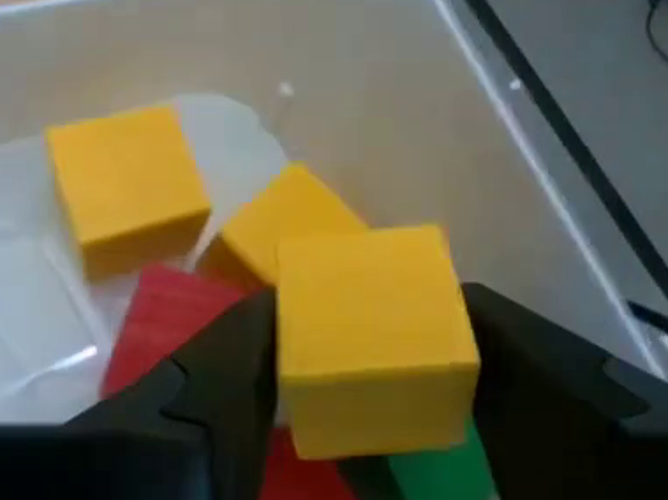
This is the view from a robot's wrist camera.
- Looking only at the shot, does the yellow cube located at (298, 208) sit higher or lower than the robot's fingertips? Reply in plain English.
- The yellow cube located at (298, 208) is higher in the shot.
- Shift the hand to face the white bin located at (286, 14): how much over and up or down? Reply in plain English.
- You'd go 1.7 cm to the left and 5.2 cm up.
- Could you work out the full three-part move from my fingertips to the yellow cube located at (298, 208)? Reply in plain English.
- That's 1.4 cm to the left, 0.7 cm up and 3.6 cm forward.
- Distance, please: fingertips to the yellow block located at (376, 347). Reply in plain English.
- 2.4 cm from the fingertips.
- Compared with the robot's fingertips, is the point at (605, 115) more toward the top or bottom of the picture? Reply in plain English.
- The point at (605, 115) is closer to the top edge than the robot's fingertips.
